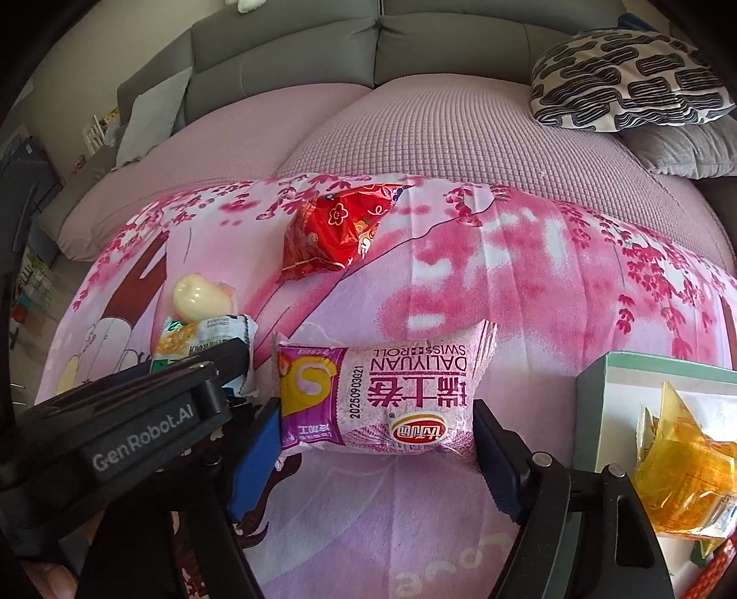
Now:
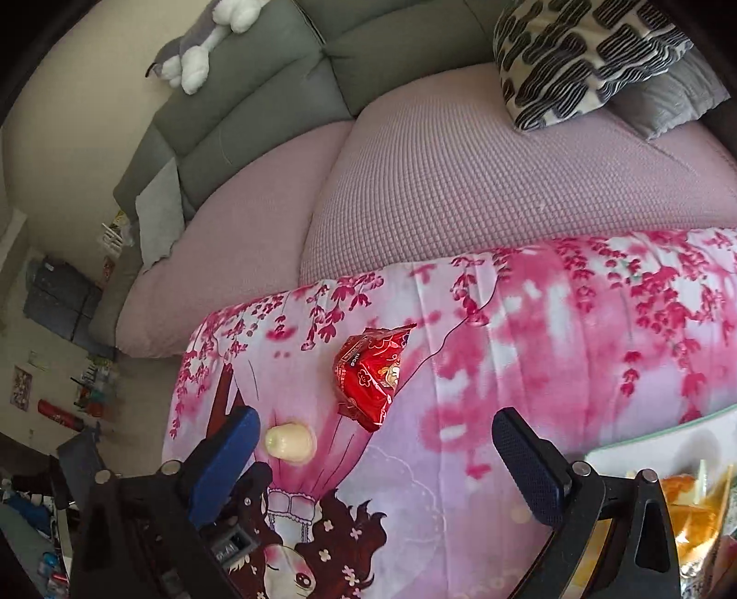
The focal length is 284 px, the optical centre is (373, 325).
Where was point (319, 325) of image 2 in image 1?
[286, 200]
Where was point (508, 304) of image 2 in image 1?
[504, 218]
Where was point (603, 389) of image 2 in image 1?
[601, 319]
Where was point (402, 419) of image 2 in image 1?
[360, 298]
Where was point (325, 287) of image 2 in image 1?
[304, 176]
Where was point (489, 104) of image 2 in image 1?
[514, 102]
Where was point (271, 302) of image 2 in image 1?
[237, 184]
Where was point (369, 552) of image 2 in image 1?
[268, 483]
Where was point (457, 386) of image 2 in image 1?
[438, 273]
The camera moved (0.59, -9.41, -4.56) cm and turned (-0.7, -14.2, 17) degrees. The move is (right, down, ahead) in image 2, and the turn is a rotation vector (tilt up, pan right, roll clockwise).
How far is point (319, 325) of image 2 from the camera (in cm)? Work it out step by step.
Same point in image 1: (286, 200)
Lens distortion: too large to triangulate
Depth by eye: about 28.6 cm
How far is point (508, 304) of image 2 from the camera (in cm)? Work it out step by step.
Same point in image 1: (504, 218)
Lens distortion: too large to triangulate
Depth by eye: about 19.9 cm
